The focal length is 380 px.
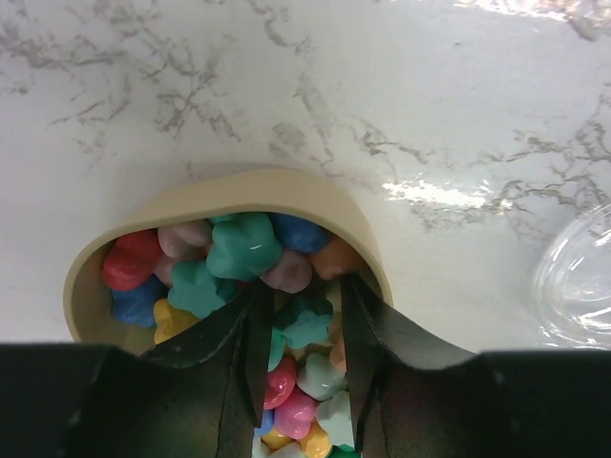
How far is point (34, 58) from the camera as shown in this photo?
0.407 ft

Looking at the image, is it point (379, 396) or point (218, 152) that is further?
point (218, 152)

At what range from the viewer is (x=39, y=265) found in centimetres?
16.1

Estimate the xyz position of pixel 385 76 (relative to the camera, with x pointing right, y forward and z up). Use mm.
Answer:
(24, 123, 51)

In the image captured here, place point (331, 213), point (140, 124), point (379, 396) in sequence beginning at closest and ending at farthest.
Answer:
point (379, 396)
point (331, 213)
point (140, 124)

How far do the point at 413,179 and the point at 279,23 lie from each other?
70mm

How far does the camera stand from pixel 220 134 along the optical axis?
0.133m

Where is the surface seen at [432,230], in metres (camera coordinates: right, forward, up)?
(0.048, 0.147, 0.000)

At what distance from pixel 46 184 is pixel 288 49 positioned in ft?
0.350

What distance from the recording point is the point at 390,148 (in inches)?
5.23

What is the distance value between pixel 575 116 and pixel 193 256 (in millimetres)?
140

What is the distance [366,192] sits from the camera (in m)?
0.141

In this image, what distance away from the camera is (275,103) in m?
0.128

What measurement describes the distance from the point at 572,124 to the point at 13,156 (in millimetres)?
202

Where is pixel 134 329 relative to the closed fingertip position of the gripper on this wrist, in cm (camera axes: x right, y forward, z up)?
(-7.1, 0.3, -2.2)

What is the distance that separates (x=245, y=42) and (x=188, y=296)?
0.284ft

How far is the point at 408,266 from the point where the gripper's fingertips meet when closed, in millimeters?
42

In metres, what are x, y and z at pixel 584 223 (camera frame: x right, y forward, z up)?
(0.106, 0.143, 0.003)

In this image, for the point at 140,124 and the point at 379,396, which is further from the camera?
the point at 140,124

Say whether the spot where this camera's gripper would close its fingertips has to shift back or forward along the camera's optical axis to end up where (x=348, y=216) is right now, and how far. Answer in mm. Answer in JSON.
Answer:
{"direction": "back", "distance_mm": 28}

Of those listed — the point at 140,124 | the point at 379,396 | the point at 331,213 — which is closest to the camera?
the point at 379,396

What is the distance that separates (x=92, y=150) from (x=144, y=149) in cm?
2.0

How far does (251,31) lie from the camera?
118 millimetres

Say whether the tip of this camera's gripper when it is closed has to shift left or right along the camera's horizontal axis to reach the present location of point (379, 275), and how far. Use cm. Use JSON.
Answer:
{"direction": "right", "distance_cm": 2.2}

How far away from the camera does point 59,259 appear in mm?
159

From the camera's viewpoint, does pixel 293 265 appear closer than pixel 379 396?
No

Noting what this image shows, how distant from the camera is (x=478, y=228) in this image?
0.478ft
